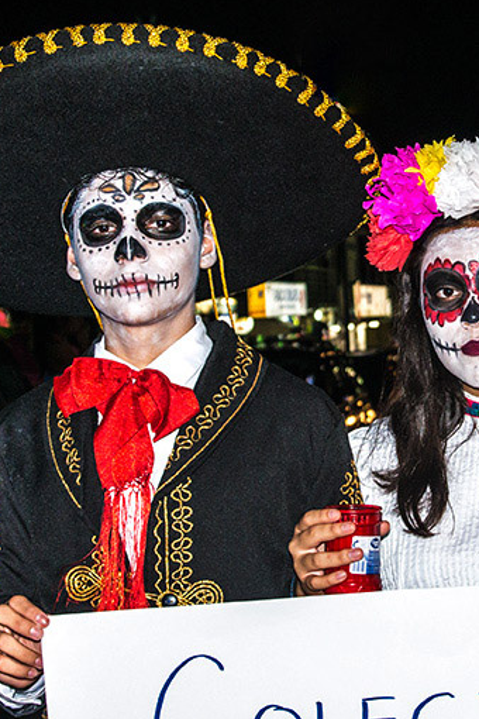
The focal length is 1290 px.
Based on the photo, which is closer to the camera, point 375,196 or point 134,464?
point 134,464

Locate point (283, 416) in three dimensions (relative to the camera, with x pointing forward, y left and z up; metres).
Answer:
(2.81, -0.10, -0.12)

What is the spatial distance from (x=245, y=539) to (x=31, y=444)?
1.70 feet

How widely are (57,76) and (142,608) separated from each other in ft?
3.84

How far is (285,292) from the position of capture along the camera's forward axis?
152 feet

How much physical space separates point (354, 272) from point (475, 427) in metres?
76.1

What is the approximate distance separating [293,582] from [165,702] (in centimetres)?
42

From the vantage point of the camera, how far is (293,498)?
9.07 ft

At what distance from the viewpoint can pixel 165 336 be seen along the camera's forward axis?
9.49ft

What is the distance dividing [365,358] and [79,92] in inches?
555

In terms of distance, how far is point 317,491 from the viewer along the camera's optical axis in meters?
2.79

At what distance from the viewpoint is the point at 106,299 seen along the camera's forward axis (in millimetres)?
2844

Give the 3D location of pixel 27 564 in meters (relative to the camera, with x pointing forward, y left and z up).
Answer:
(2.79, 0.45, -0.44)

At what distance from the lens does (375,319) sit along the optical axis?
5876 centimetres

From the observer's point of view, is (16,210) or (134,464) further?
(16,210)

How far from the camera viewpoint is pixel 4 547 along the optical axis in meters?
2.81

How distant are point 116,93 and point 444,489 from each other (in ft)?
3.78

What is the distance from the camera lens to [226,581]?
269 centimetres

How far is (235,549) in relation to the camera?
270 cm

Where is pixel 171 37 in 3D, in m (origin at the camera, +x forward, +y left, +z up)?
(2.80, 0.15, 0.70)
